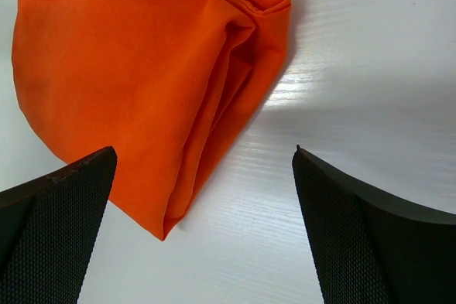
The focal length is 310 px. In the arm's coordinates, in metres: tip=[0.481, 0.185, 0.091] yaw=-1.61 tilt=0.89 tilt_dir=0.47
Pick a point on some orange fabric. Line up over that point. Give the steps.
Orange fabric: pixel (149, 49)
Spot straight below the gripper: (260, 132)
Error right in the image ≈ -0.055 m
Error up in the image ≈ 0.055 m
Image right, in the arm's axes = (cos(yaw), sin(yaw)) = (cos(-1.61), sin(-1.61)) = (-0.039, -0.999)
Image up, in the arm's axes = (-sin(yaw), cos(yaw)) = (0.999, -0.039)
Move = error right × image right + error up × image up = -0.055 × (-0.039, -0.999) + 0.055 × (0.999, -0.039) = (0.057, 0.053) m
Target = tip + move = (0.481, 0.185) + (0.057, 0.053) = (0.538, 0.238) m
Distance to move = √(0.057² + 0.053²) = 0.078 m
Lined up to begin with (within 0.02 m)? 0.078 ≥ 0.02, so no
